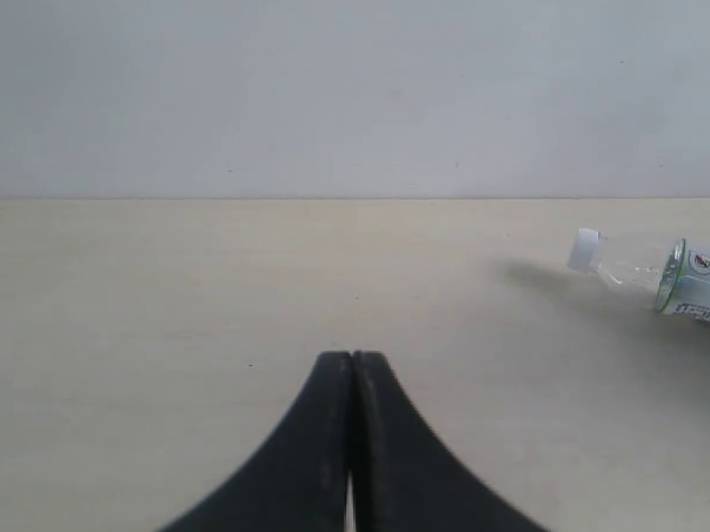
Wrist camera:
Which one is closer to the lens, the spot at (428,92) or the spot at (543,400), in this image? spot at (543,400)
For this image, determine the depth of the spot at (597,252). [meters] Just the number. 0.530
Depth estimate for the spot at (495,260), please. [meters] Just the number. 0.578
